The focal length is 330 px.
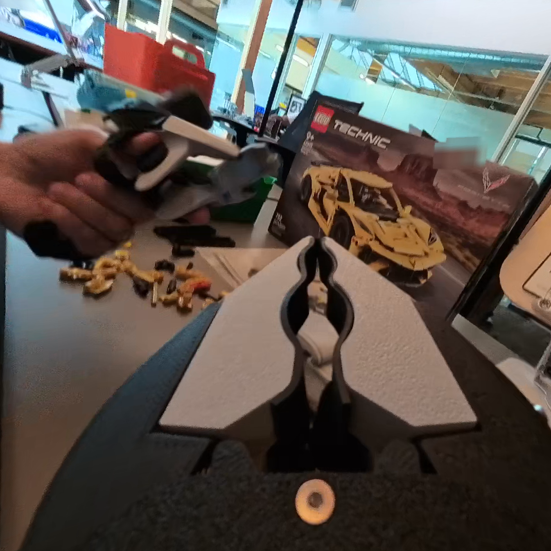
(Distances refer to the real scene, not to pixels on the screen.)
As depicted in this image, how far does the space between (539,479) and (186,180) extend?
0.29 meters

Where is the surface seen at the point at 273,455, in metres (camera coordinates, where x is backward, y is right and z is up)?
(-0.234, 0.001, -0.125)

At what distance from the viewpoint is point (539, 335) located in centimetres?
273.5

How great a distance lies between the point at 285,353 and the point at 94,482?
4.1 centimetres

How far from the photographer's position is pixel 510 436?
0.185 feet

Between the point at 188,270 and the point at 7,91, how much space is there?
965 mm

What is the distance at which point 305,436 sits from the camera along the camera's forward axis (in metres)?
0.25

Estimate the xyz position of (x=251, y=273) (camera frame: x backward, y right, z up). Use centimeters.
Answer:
(-49.2, -3.1, 0.4)

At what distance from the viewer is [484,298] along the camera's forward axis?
7.307 feet

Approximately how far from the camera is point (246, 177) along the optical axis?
0.23m

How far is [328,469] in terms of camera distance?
0.23 metres

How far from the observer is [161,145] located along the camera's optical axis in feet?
0.82

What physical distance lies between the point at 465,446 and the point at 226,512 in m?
0.04

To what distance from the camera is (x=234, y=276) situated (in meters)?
0.46

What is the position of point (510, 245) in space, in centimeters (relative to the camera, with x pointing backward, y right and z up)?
(-133.7, 105.3, 13.7)

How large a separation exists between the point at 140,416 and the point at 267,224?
67.4 cm

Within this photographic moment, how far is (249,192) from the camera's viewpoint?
242 millimetres
